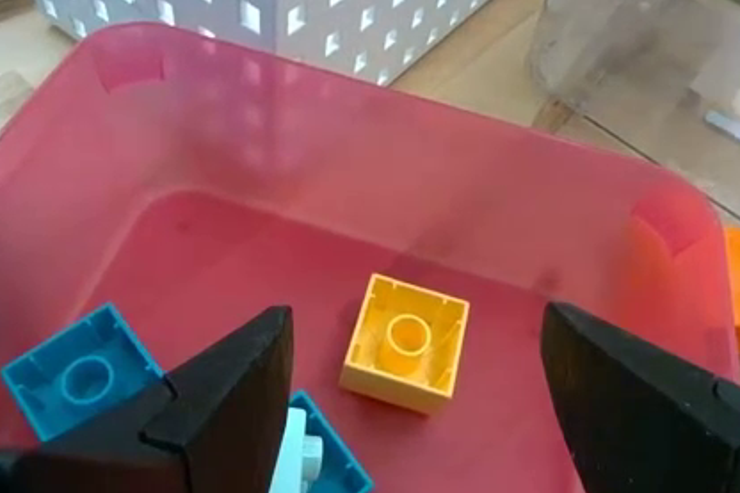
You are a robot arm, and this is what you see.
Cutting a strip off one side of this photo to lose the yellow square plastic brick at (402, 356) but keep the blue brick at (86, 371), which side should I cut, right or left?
Right
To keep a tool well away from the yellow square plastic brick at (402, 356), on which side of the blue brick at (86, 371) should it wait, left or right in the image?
Left
